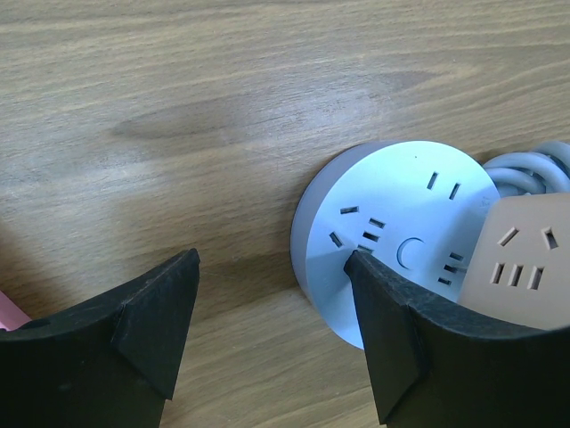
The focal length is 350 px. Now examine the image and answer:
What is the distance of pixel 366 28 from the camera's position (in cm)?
16.5

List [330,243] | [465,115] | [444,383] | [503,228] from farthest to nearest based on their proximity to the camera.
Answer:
1. [465,115]
2. [330,243]
3. [503,228]
4. [444,383]

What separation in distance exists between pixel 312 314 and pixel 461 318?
0.11 metres

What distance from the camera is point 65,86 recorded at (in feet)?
0.45

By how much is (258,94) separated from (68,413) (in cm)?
13.4

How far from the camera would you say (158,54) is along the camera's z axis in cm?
14.4

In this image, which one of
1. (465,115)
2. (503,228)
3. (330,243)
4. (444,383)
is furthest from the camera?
(465,115)

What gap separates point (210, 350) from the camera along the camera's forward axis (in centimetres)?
17.1

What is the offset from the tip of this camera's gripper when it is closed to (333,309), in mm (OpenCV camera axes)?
(26, 24, 5)

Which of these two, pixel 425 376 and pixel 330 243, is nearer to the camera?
pixel 425 376

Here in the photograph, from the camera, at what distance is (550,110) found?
0.666 feet

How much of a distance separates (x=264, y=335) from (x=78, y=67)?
0.475 ft

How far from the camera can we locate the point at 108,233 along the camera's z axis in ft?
0.49

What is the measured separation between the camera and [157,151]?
150mm

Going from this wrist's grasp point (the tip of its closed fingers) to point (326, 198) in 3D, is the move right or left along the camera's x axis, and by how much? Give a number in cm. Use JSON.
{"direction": "right", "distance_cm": 2.2}

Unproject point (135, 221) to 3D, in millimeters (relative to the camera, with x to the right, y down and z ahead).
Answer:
(-66, 1, 152)

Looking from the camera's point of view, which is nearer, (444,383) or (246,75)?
(444,383)

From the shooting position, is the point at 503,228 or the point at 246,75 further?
the point at 246,75

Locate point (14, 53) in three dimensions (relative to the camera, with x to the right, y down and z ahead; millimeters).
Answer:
(-103, -62, 131)

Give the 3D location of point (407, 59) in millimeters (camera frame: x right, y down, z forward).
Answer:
(60, -80, 174)

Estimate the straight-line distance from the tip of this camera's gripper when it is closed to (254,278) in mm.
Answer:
27

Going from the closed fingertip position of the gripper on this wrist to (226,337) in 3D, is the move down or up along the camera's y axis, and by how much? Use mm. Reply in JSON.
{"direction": "down", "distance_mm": 42}

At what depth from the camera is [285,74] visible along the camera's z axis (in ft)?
0.52

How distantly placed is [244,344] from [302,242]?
2.52 inches

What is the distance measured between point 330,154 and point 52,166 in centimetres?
12.1

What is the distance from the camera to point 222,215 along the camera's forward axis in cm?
16.2
